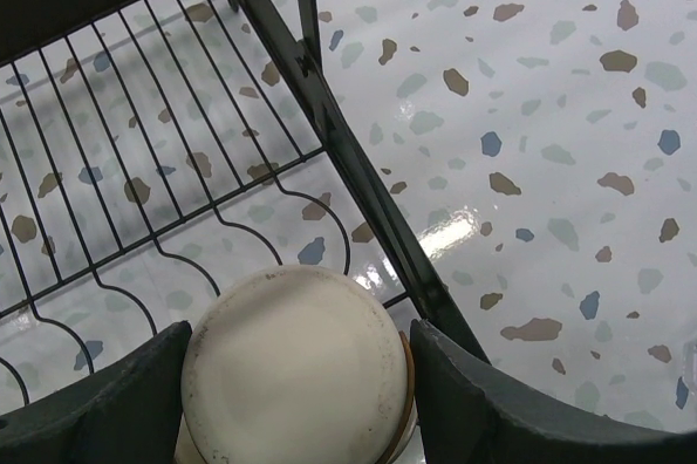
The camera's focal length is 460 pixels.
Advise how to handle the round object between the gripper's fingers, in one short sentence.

Keep a firm, even grip on its sides and set it down gently so it doesn't slip or get chipped.

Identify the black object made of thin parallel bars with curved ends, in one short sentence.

It is a black wire rack.

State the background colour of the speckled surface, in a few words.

Glossy white or pale grey

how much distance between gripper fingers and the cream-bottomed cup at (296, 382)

approx. 2.5 centimeters

